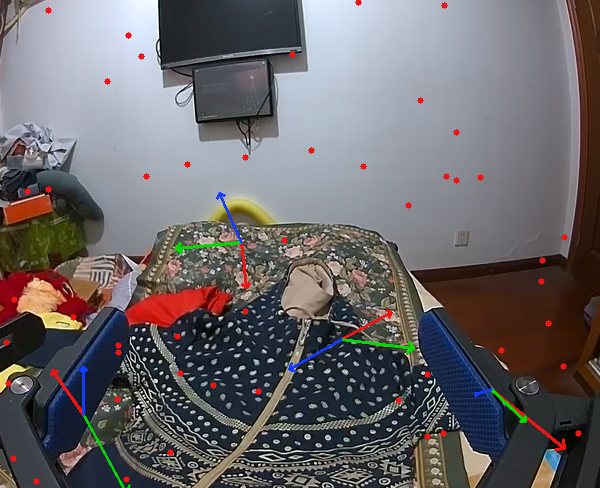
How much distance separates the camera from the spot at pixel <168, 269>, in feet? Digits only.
2.9

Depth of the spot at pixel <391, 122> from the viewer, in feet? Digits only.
5.4

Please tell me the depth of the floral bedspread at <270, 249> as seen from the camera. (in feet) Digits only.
3.4

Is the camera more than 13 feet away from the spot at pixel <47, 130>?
no

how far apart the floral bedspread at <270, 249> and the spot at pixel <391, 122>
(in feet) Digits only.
3.4

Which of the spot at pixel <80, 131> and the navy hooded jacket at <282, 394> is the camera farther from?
spot at pixel <80, 131>

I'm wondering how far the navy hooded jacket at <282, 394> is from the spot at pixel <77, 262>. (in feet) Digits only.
4.0

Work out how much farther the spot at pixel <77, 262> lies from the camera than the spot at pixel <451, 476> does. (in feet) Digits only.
3.1

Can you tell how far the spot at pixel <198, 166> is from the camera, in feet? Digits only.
5.6

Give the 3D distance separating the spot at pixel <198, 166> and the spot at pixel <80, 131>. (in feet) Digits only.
2.6

